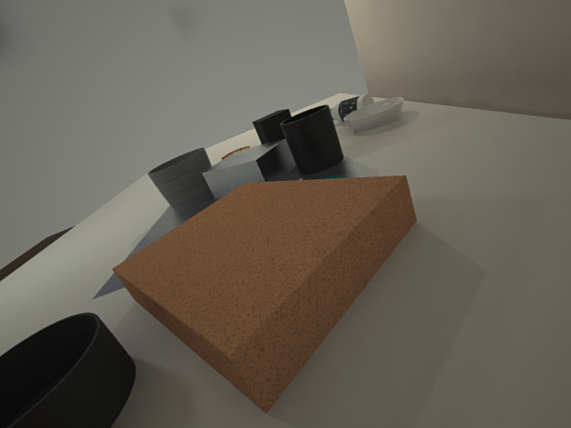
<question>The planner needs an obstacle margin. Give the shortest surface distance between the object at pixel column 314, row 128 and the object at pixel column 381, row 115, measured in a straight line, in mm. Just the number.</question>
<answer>100</answer>
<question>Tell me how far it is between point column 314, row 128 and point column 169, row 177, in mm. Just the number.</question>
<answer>290</answer>
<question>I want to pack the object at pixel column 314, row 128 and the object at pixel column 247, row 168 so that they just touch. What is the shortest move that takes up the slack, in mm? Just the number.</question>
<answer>20</answer>
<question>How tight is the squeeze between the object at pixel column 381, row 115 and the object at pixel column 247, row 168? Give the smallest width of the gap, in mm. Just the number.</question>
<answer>145</answer>
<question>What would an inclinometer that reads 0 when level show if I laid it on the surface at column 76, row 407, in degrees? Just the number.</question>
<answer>90</answer>
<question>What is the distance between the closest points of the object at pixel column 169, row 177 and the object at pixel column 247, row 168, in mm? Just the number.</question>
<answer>19</answer>
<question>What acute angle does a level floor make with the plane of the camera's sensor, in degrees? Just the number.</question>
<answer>68</answer>
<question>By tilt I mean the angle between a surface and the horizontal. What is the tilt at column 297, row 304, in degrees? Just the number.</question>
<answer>90</answer>
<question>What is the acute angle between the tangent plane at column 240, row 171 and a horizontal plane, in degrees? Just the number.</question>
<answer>90</answer>
